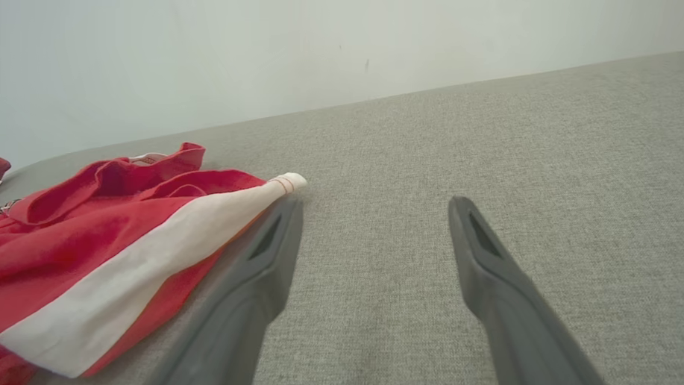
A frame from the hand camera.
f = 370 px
| measured depth of the spot at pixel (412, 312) (cm) | 17.0 |
| the spot at pixel (236, 92) or the spot at pixel (622, 102) in front | spot at pixel (622, 102) |
| estimated 3D distance, the spot at pixel (383, 91) to the spot at pixel (101, 141) (cm) | 56.4 |
| camera range to the spot at pixel (152, 33) (cm) | 61.5 |
| closest to lens, the spot at pixel (568, 177) or the spot at pixel (383, 91) | spot at pixel (568, 177) |
